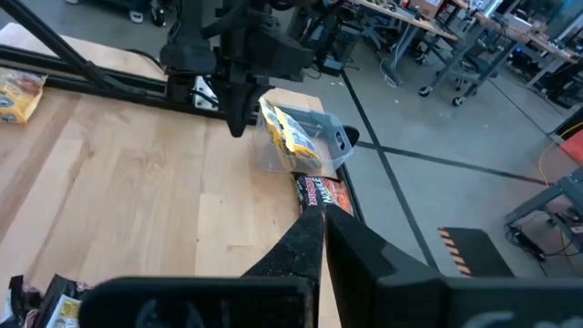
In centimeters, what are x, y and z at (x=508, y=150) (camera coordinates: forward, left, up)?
(341.8, -254.0, 17.7)

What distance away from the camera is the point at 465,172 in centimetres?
270.5

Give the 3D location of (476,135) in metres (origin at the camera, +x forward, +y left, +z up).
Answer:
(3.389, -2.141, 0.355)

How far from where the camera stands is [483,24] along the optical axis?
2.977 metres

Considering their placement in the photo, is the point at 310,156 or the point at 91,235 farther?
the point at 310,156

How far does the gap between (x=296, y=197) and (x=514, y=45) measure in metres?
3.950

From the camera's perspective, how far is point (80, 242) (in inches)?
15.49

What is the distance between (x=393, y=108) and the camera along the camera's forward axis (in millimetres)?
3060

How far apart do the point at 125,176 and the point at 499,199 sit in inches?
118.92

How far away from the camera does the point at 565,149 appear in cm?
404.5

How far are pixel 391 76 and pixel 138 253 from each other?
370.2 cm

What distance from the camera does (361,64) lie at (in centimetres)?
354.2

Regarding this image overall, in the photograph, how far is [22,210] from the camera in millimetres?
394

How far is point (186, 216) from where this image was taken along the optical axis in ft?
1.565

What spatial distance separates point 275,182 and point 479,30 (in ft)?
11.612

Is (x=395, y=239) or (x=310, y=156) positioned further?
(x=395, y=239)

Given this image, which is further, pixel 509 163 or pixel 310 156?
pixel 509 163
